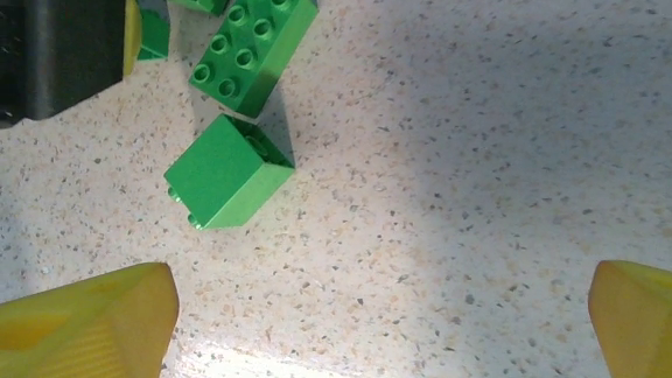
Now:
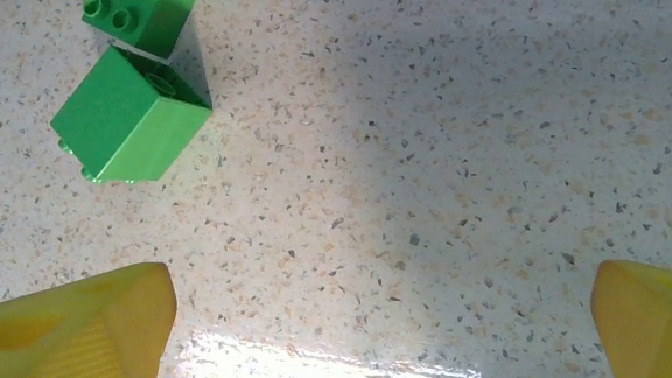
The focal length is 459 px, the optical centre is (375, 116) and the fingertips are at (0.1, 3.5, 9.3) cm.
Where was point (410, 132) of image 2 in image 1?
[470, 206]
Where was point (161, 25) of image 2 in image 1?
[257, 92]
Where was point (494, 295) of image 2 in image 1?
[536, 353]
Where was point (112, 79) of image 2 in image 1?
[220, 141]
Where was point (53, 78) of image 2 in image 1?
[149, 124]
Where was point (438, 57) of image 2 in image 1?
[498, 144]
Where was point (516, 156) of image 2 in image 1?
[561, 236]
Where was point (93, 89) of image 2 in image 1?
[203, 147]
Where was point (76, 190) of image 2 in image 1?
[166, 227]
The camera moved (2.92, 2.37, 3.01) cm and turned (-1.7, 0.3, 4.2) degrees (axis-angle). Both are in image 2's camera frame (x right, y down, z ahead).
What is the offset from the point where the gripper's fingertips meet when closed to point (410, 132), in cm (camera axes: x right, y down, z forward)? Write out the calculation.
Match in image 1: (470, 206)
Lens distortion: small
Corrected for the turn = (470, 206) rotated by (1.7, -0.3, -4.2) degrees = (473, 185)
Disparity in x = 473 - 410 = 63 px
Pixels from centre = 473 - 375 = 98 px
Depth = (focal length * move right - pixels from centre * move ahead) / disparity = (459 * 2.92 - 98 * 3.01) / 63 = (1340.28 - 294.98) / 63 = 1045.3 / 63 = 16.6 cm
Right of the camera = (x - centre x) * depth / focal length = (410 - 375) * 16.6 / 459 = 1.3 cm
Down from the camera = (y - centre y) * depth / focal length = (132 - 116) * 16.6 / 459 = 0.6 cm
From the fingertips = (right, down, depth) - fingertips = (1.3, 0.6, 16.6) - (0.1, 3.5, 9.3) = (1.2, -2.9, 7.3) cm
Between the fingers? no
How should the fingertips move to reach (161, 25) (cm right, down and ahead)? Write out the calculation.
Match in image 1: (257, 92)
Lens distortion: small
Corrected for the turn = (257, 92) rotated by (1.7, -0.3, -4.2) degrees = (252, 87)
Disparity in x = 252 - 161 = 91 px
Pixels from centre = 252 - 375 = -123 px
Depth = (focal length * move right - pixels from centre * move ahead) / disparity = (459 * 2.92 - (-123) * 3.01) / 91 = (1340.28 - (-370.23)) / 91 = 1710.51 / 91 = 18.8 cm
Right of the camera = (x - centre x) * depth / focal length = (161 - 375) * 18.8 / 459 = -8.8 cm
Down from the camera = (y - centre y) * depth / focal length = (25 - 116) * 18.8 / 459 = -3.7 cm
From the fingertips = (right, down, depth) - fingertips = (-8.8, -3.7, 18.8) - (0.1, 3.5, 9.3) = (-8.9, -7.2, 9.5) cm
Between the fingers? no
